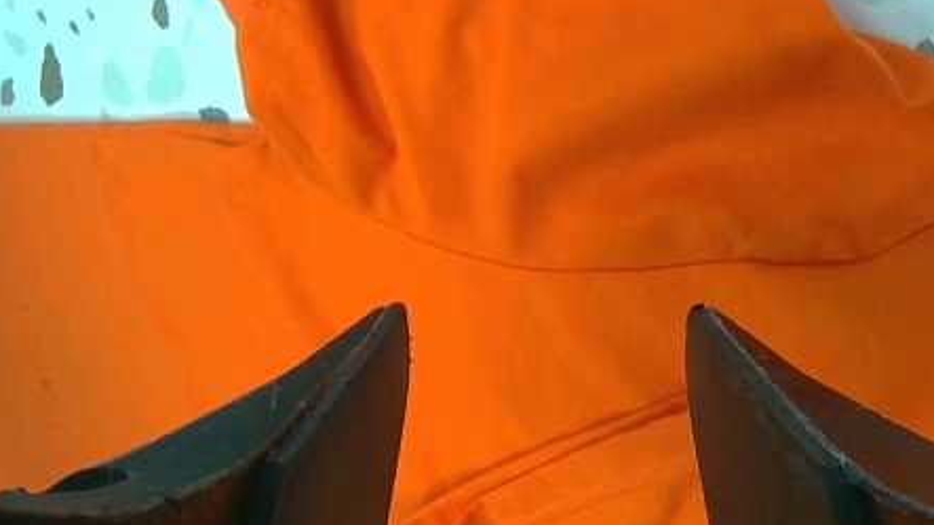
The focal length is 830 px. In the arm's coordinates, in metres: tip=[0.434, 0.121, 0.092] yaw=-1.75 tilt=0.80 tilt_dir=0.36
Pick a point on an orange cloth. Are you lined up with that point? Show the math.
Orange cloth: at (566, 104)
Spot straight below the gripper: (681, 245)
Gap right in the picture ≈ -0.029 m
Gap up in the picture ≈ 0.035 m
Picture right, in the arm's axes = (cos(yaw), sin(yaw)) = (cos(-1.75), sin(-1.75)) = (-0.178, -0.984)
Picture up, in the arm's axes = (-sin(yaw), cos(yaw)) = (0.984, -0.178)
Move = gap right × picture right + gap up × picture up = -0.029 × (-0.178, -0.984) + 0.035 × (0.984, -0.178) = (0.040, 0.022) m
Goal = tip + move = (0.434, 0.121) + (0.040, 0.022) = (0.474, 0.143) m
Length of the move = √(0.040² + 0.022²) = 0.046 m
Lined up (within 0.02 m)? 0.046 ≥ 0.02, so no
